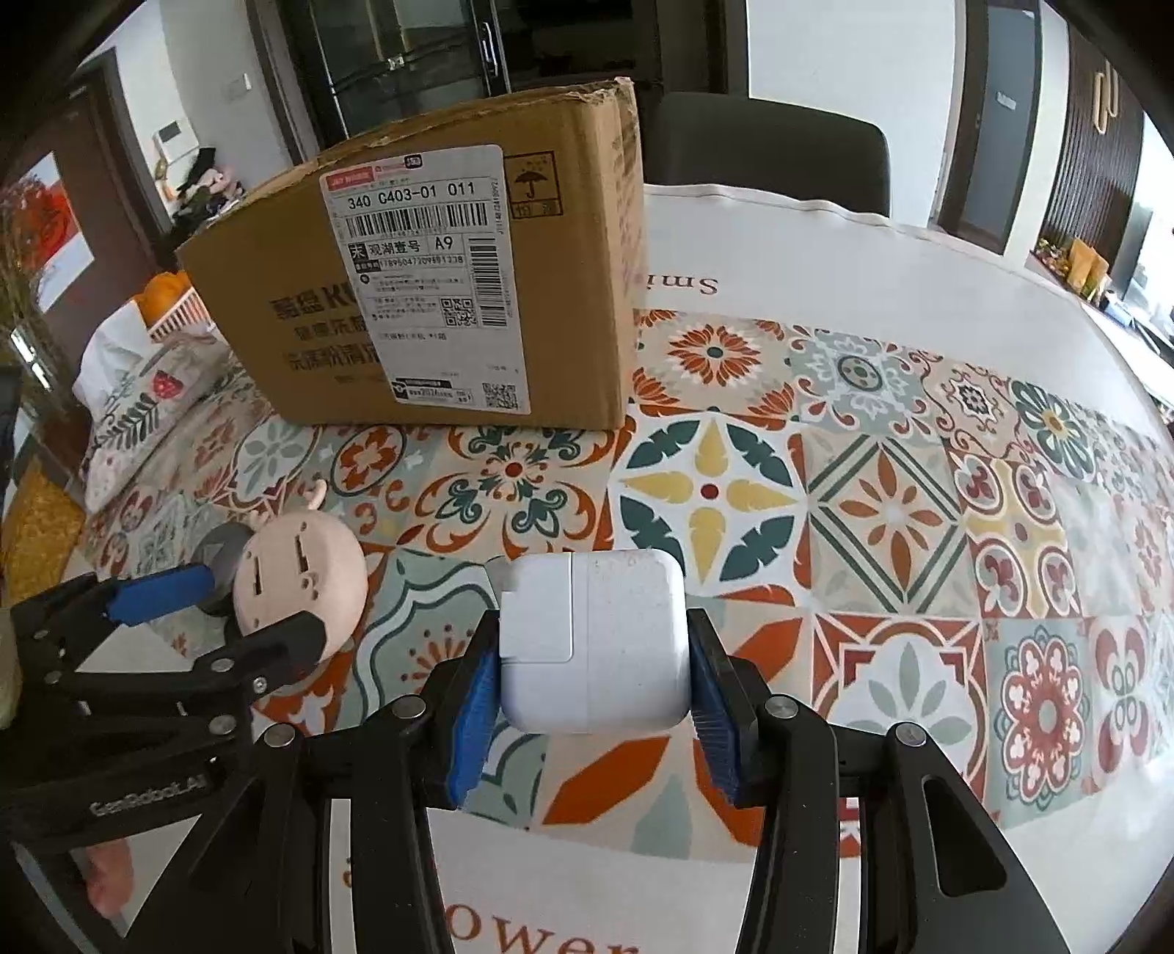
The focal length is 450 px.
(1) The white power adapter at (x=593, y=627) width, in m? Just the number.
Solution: 0.042
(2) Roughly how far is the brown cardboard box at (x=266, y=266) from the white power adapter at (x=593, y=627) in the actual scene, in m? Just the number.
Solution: 0.210
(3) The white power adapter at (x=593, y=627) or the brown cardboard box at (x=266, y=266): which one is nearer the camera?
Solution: white power adapter
